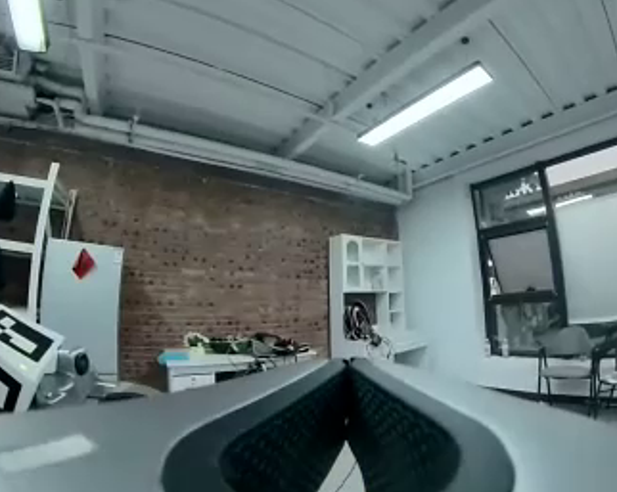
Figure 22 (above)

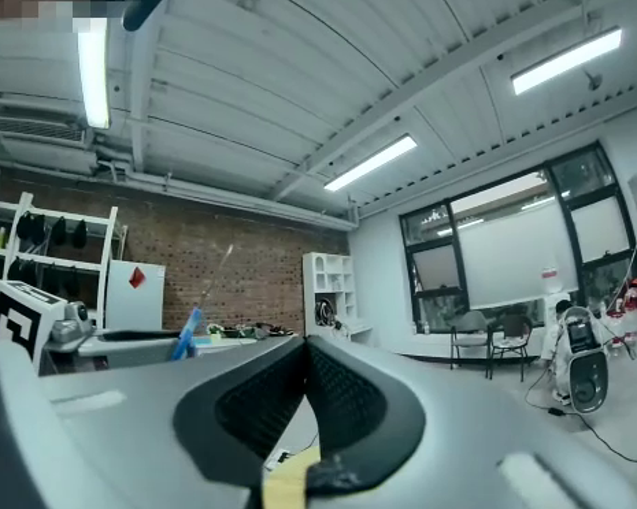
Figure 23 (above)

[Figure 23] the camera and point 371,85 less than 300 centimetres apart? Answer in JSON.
{"value": true}
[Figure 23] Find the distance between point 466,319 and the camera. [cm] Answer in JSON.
{"value_cm": 252}
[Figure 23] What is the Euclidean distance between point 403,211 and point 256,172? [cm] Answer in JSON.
{"value_cm": 256}
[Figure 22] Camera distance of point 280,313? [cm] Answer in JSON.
{"value_cm": 300}
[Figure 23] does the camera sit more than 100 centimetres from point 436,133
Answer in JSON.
{"value": true}
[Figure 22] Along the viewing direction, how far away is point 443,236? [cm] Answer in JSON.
{"value_cm": 340}
